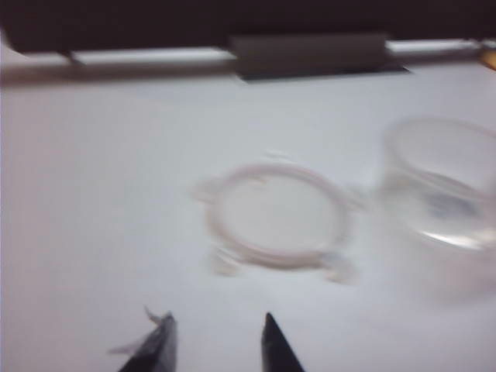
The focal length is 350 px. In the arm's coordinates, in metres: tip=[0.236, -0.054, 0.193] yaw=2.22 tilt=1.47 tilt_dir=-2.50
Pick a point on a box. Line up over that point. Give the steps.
Box: pixel (438, 194)
Spot straight below the gripper: below the picture
Gap right in the picture ≈ 0.237 m
Gap up in the picture ≈ 0.294 m
Picture right, in the arm's axes = (cos(yaw), sin(yaw)) = (cos(2.22), sin(2.22)) = (-0.605, 0.797)
Picture up, in the arm's axes = (-sin(yaw), cos(yaw)) = (-0.797, -0.605)
Move = gap right × picture right + gap up × picture up = 0.237 × (-0.605, 0.797) + 0.294 × (-0.797, -0.605) = (-0.378, 0.011) m
New position = tip + move = (0.236, -0.054) + (-0.378, 0.011) = (-0.142, -0.043) m
Distance to move = √((-0.378)² + 0.011²) = 0.378 m
Lined up to begin with (within 0.02 m)? 0.378 ≥ 0.02, so no
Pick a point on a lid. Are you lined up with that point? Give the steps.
Lid: pixel (275, 225)
Spot straight below the gripper: below the picture
Gap right in the picture ≈ 0.037 m
Gap up in the picture ≈ 0.227 m
Picture right, in the arm's axes = (cos(yaw), sin(yaw)) = (cos(2.22), sin(2.22)) = (-0.605, 0.797)
Picture up, in the arm's axes = (-sin(yaw), cos(yaw)) = (-0.797, -0.605)
Move = gap right × picture right + gap up × picture up = 0.037 × (-0.605, 0.797) + 0.227 × (-0.797, -0.605) = (-0.203, -0.108) m
New position = tip + move = (0.236, -0.054) + (-0.203, -0.108) = (0.033, -0.162) m
Distance to move = √((-0.203)² + (-0.108)²) = 0.230 m
Lined up (within 0.02 m)? 0.230 ≥ 0.02, so no
